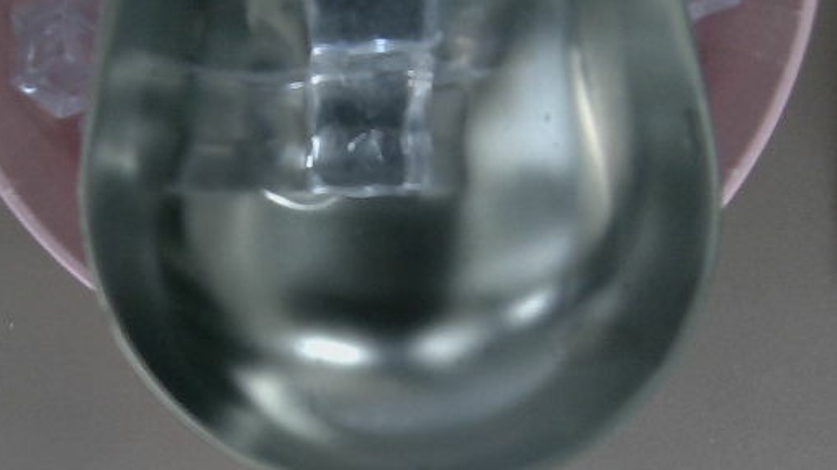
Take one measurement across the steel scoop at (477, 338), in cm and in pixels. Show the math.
Real size ≈ 9.9 cm
Edge pixels: (123, 338), (675, 338)
Size in pixels = 675 − 123 = 552 px
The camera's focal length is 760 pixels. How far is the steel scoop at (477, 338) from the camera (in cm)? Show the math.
Distance from the camera = focal length × real size / size in pixels = 760 × 9.9 / 552 = 13.6 cm
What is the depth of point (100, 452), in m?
0.272
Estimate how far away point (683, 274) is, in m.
0.139
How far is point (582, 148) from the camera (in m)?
0.133
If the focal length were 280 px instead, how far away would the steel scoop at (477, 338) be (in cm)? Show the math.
Distance from the camera = focal length × real size / size in pixels = 280 × 9.9 / 552 = 5.0 cm
